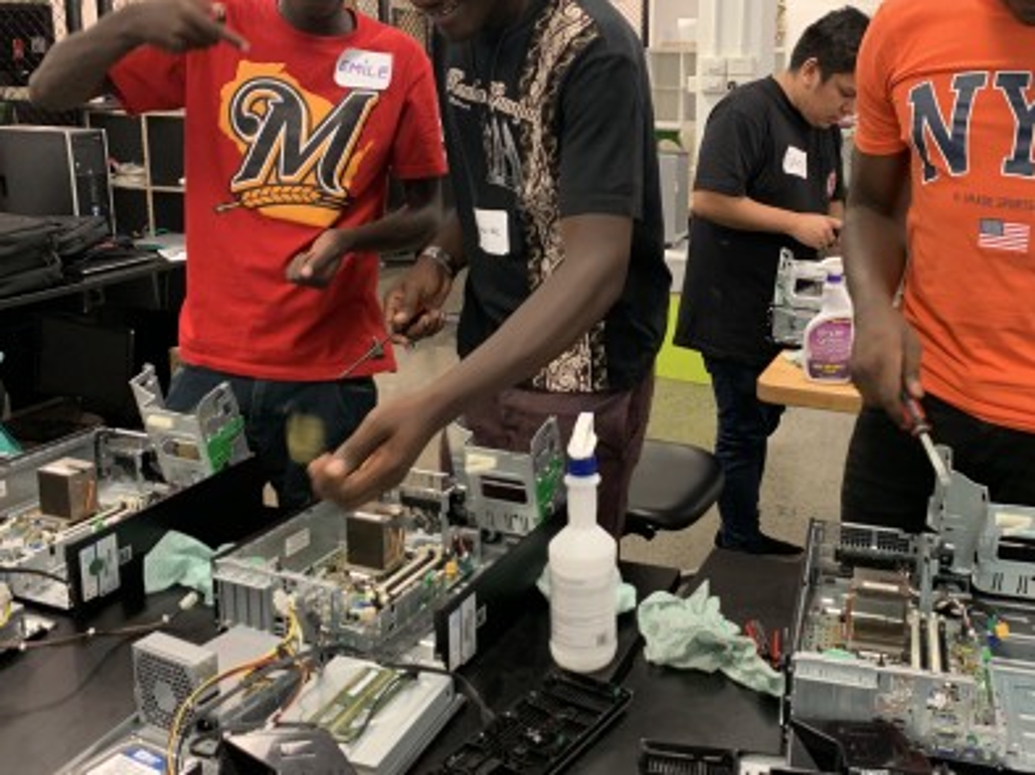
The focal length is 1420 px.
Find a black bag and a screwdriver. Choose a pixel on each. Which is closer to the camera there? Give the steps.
Black bag: pixel (22, 282), depth ≈ 323.5 cm
Screwdriver: pixel (925, 437), depth ≈ 178.3 cm
Depths: 178.3 < 323.5
Closer: screwdriver
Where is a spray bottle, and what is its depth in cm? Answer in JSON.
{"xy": [581, 566], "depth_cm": 165.6}
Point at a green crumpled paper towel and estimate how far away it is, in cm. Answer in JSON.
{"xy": [702, 639], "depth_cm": 172.8}
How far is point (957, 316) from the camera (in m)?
1.921
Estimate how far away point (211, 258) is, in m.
2.278
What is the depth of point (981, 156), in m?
1.863
